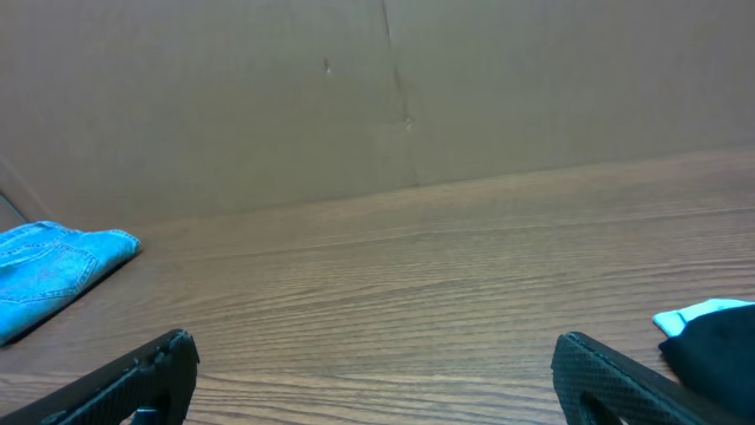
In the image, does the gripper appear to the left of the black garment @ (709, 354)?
Yes.
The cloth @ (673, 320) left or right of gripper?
Right.
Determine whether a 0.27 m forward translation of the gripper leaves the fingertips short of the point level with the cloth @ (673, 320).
No.
